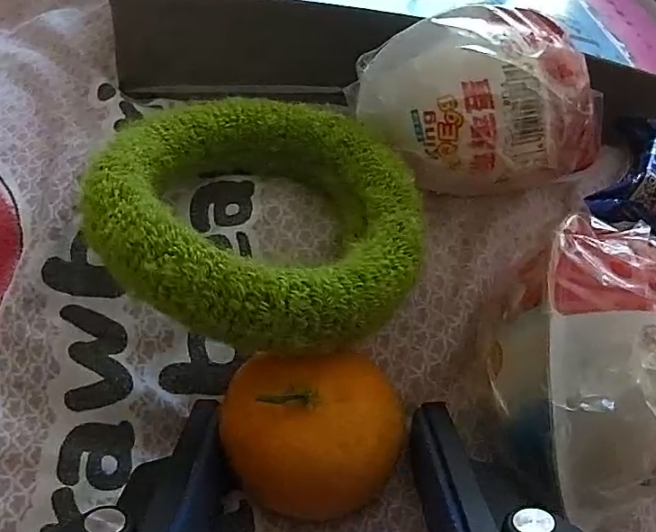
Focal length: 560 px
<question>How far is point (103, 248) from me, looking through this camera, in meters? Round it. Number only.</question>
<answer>0.10</answer>
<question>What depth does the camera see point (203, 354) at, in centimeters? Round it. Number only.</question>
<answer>12</answer>
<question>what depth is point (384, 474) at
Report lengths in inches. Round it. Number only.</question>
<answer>4</answer>
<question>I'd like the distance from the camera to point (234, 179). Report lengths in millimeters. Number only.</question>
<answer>142</answer>
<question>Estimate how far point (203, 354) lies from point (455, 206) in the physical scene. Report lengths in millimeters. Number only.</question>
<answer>79</answer>
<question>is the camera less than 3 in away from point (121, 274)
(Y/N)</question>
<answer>N</answer>
